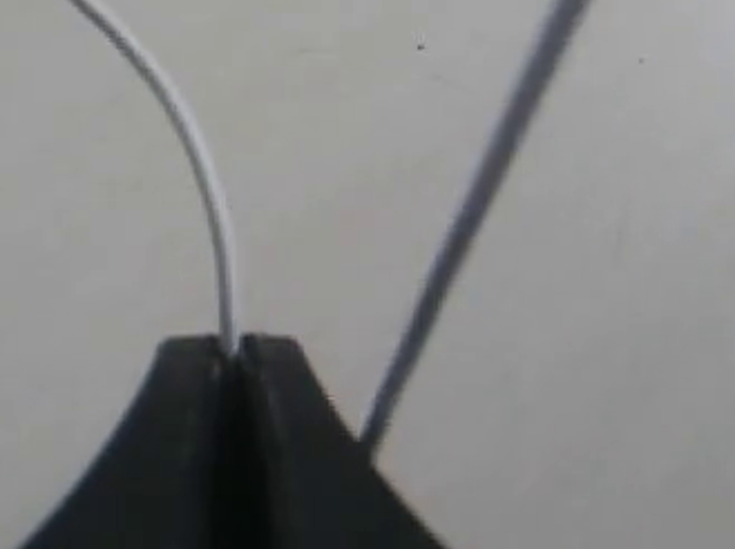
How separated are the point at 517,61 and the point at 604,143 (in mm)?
33

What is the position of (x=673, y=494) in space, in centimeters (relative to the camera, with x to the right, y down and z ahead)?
(7.2, 5.1, 28.7)

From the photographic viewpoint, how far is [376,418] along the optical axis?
0.924 feet

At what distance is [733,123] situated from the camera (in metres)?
0.32

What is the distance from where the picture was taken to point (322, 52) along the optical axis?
1.022 ft

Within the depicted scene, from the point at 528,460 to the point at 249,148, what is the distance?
10.6 cm

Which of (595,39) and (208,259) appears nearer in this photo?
(208,259)

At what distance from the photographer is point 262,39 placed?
31.0cm

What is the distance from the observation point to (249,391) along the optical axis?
10.4cm

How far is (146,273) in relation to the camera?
11.14 inches

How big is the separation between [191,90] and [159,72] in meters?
0.01

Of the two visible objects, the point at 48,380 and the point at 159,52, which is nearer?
the point at 48,380

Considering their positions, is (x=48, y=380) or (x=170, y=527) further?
(x=48, y=380)

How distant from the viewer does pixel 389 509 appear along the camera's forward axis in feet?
0.28

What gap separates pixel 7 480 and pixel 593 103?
187mm

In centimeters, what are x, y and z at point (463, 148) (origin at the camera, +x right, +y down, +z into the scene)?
(2.7, -3.5, 30.9)

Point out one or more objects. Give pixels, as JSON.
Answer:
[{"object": "cable", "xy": [112, 27]}]

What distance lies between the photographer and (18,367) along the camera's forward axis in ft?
0.89
